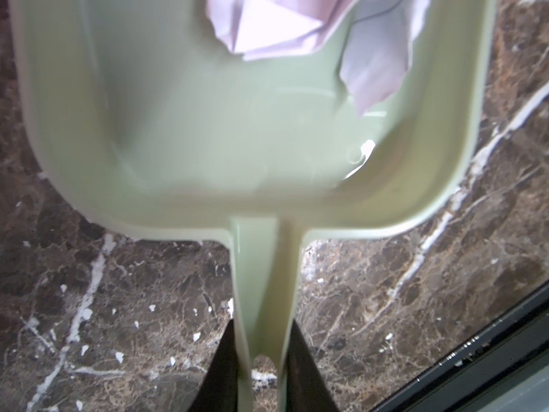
The camera depth at the spot at pixel (x=535, y=383) is 7.1 inches.
The real-world distance between the spot at pixel (x=535, y=383) and the spot at pixel (x=22, y=344) is approximately 14.0 inches.
The spot at pixel (x=19, y=262) is at a depth of 5.1 inches.
Comparing how far the spot at pixel (x=282, y=61) and the spot at pixel (x=22, y=344) are from the camera, the farther is the spot at pixel (x=22, y=344).
Taking depth into account, the spot at pixel (x=366, y=18) and the spot at pixel (x=19, y=262) are 8.2 inches apart.
Looking at the spot at pixel (x=366, y=18) and the spot at pixel (x=366, y=318), the camera sits closer to the spot at pixel (x=366, y=18).
The range from the camera to the spot at pixel (x=528, y=299) is 6.3 inches.
